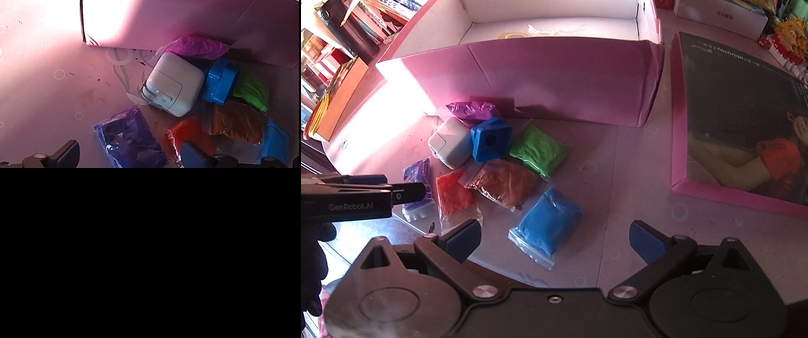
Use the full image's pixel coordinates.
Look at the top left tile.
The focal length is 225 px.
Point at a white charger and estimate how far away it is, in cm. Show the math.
Position in the image: (173, 84)
Endpoints: (160, 109), (187, 61)
Size in pixels = √((187 - 160)² + (109 - 61)²) = 55 px
True size ≈ 4.9 cm
Depth = focal length · true size / size in pixels = 225 · 4.9 / 55 = 20.0 cm
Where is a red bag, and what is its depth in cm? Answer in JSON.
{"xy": [187, 131], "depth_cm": 18.6}
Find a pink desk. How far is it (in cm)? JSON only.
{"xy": [11, 46], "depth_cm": 20.3}
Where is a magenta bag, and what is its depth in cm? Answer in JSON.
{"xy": [196, 46], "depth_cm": 19.0}
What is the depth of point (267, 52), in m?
0.223
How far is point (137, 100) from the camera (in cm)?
20.4
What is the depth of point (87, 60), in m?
0.211
